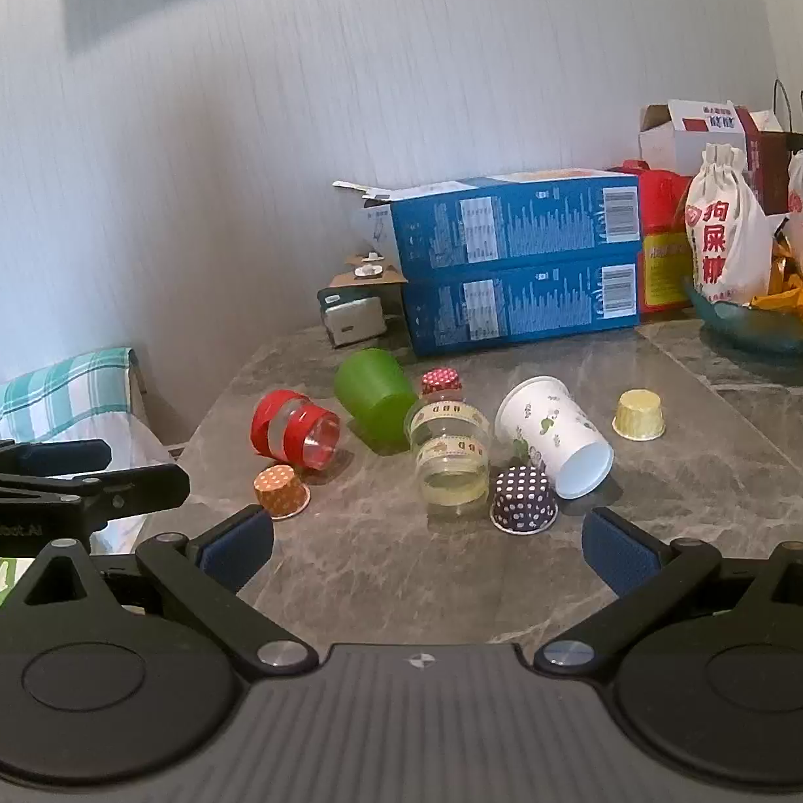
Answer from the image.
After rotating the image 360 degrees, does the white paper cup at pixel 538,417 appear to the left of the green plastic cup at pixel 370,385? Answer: no
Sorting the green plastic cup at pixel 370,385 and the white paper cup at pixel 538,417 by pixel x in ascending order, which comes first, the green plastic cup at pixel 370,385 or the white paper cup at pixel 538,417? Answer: the green plastic cup
